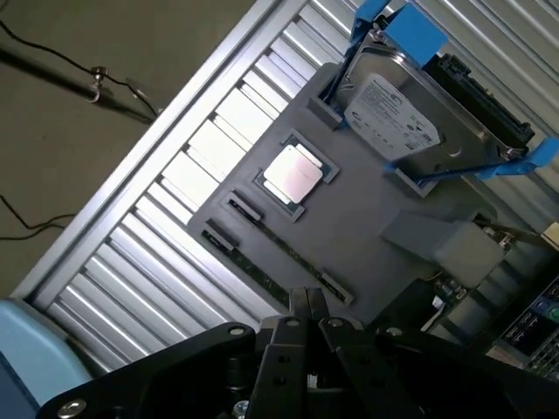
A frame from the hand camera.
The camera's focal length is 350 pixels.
The point at x=23, y=43 — depth?

approx. 117.6 cm

Straight-line distance, the point at x=331, y=139 to the point at x=201, y=167?

approx. 12.6 cm

Less than 10 cm between the lens and the point at x=469, y=93? (Y/N)

N

